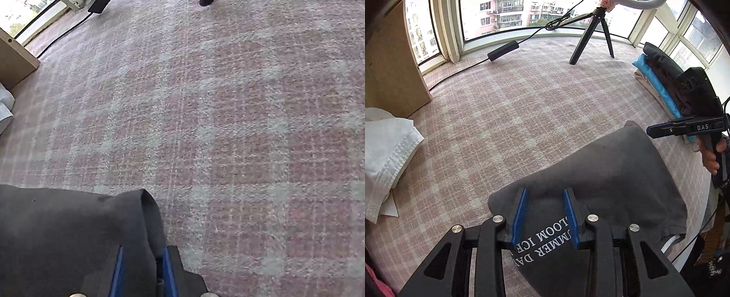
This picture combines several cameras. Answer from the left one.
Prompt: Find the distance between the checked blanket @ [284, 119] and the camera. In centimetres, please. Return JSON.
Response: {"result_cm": 14.1}

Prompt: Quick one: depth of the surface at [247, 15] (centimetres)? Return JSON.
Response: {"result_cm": 18.2}

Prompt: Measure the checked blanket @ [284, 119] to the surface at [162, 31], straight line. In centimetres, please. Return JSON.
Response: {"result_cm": 14.9}

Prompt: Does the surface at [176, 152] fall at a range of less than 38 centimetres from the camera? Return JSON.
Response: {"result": true}

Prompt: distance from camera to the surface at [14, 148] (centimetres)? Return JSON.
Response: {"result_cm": 30.2}

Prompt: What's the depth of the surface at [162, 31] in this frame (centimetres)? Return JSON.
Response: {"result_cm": 22.5}

